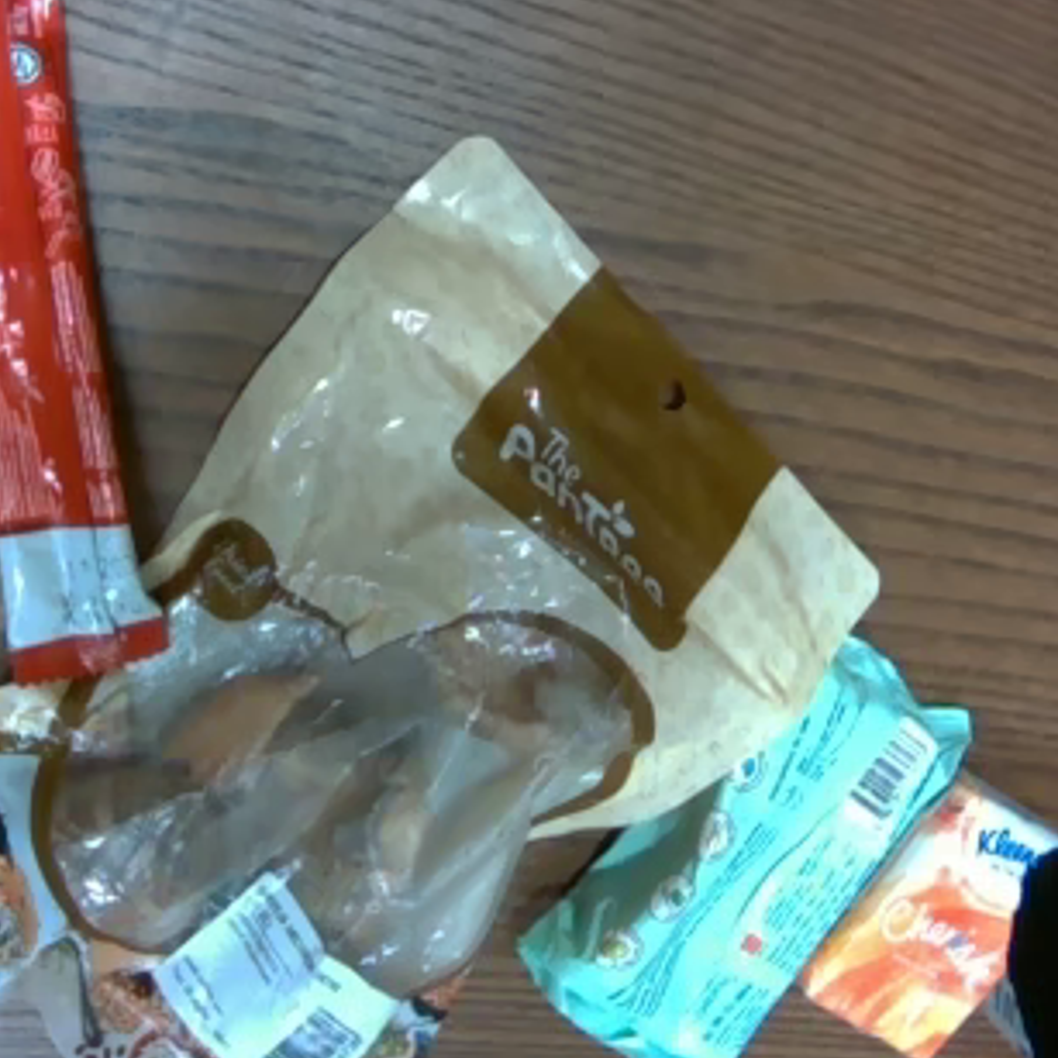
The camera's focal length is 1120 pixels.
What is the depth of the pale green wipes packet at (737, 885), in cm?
29.8
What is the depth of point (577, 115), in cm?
25.5
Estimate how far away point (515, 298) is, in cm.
25.6
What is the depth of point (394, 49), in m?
0.243
